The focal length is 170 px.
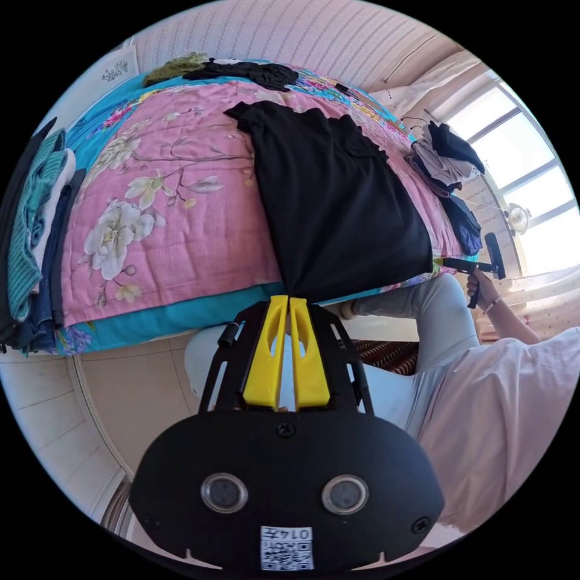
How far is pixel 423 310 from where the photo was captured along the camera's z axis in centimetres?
47.7

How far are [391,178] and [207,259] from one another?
1.879 ft

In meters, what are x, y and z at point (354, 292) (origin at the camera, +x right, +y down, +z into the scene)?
(0.123, -0.008, 0.325)

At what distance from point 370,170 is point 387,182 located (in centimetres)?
6.5

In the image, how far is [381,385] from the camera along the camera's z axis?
25.7 cm

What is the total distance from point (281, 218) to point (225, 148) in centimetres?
20.0

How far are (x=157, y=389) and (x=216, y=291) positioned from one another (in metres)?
0.80

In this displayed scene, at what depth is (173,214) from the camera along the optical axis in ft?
0.67

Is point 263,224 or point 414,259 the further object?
point 414,259

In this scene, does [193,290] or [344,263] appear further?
[344,263]

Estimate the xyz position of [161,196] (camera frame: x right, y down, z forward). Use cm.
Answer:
(-21.0, -16.0, 19.4)

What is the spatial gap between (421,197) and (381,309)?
0.53 metres

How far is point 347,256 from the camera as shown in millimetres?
298

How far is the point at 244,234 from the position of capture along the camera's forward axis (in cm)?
24.4

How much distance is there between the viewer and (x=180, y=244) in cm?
20.6

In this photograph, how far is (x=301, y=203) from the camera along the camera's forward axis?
27.5 centimetres

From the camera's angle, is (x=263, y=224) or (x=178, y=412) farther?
(x=178, y=412)

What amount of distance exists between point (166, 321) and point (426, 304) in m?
0.71

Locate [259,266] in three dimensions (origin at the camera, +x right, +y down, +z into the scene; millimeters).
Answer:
(-51, -45, 255)

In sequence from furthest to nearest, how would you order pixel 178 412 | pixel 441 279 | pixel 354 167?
pixel 178 412, pixel 441 279, pixel 354 167

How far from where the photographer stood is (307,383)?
66 millimetres

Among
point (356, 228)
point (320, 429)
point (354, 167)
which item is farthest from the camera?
point (354, 167)

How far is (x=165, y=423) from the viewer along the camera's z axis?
55.6 centimetres
